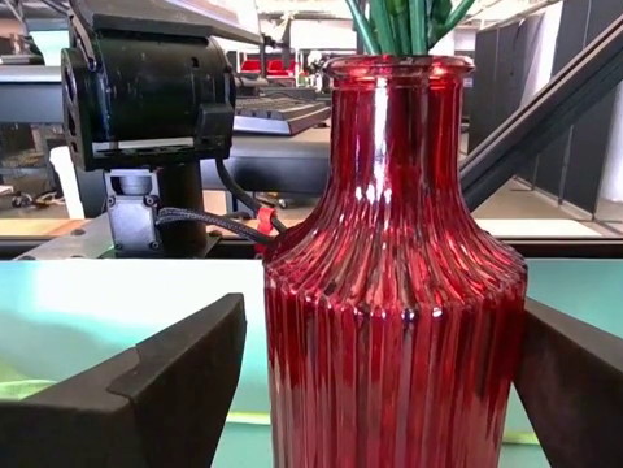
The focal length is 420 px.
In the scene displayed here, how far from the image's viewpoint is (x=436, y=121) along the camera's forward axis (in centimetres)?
7.9

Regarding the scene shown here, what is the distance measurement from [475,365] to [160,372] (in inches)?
2.20

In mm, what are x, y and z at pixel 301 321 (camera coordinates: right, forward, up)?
(-2, 81, -17)

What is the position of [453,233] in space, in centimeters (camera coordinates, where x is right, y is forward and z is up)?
(2.8, 8.1, 0.0)

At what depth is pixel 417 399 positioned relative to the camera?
77 millimetres

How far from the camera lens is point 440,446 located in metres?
0.081

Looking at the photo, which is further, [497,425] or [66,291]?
[66,291]

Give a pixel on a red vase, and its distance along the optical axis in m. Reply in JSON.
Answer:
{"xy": [393, 272], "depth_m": 0.076}

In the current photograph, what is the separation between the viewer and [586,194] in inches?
127.94

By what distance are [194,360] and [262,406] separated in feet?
0.325

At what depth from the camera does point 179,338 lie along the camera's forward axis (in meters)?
0.079

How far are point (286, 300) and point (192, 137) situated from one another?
0.189 metres

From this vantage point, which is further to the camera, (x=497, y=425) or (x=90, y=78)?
(x=90, y=78)

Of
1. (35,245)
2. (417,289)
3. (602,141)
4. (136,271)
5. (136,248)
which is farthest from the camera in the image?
(602,141)

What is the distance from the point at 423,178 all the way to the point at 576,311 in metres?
0.164

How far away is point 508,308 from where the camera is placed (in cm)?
7.8

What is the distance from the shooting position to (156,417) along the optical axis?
0.064 meters

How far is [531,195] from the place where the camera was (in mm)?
3721
